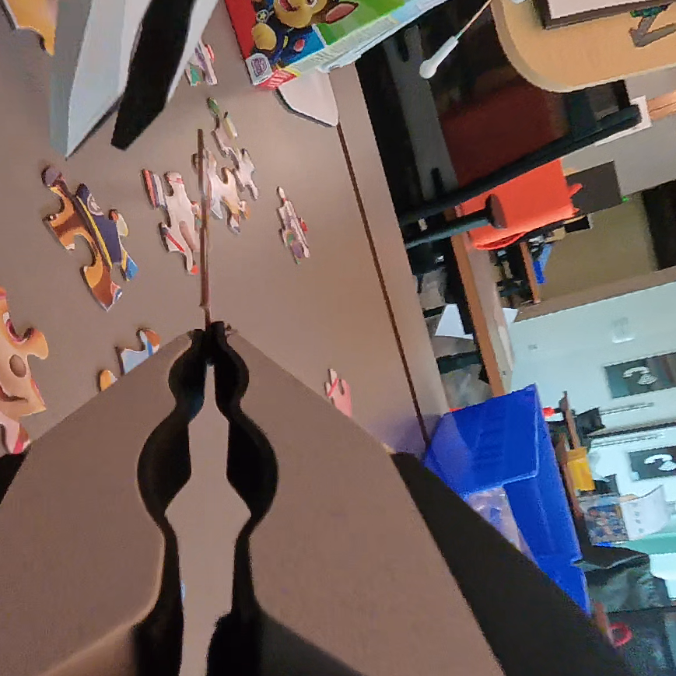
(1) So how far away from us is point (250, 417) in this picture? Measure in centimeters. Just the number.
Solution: 10.1
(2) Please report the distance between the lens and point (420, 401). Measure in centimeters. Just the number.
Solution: 67.2
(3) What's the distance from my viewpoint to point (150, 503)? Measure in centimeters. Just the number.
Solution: 8.2
